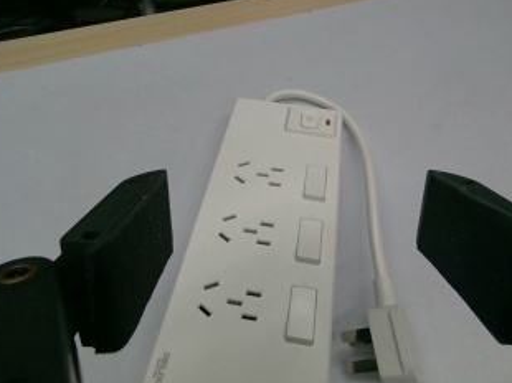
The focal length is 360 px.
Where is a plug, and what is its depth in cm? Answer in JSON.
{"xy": [385, 334], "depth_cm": 17.3}
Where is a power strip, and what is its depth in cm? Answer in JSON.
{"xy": [245, 337], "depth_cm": 17.9}
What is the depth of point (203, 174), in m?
0.27
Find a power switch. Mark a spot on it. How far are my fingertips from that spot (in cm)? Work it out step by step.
Where the fingertips would meet: at (304, 196), depth ~ 11.2 cm
Power switch: at (303, 296), depth ~ 19.1 cm
Ahead = object depth - fingertip depth = 19.1 - 11.2 = 7.9 cm
Right of the fingertips ~ 0.6 cm
Down from the fingertips ~ 5.5 cm
Distance = sqrt(ahead**2 + right**2 + down**2) = sqrt(7.9**2 + 0.6**2 + 5.5**2) = 9.6 cm
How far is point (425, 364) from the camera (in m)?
0.20
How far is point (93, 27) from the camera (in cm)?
43.1
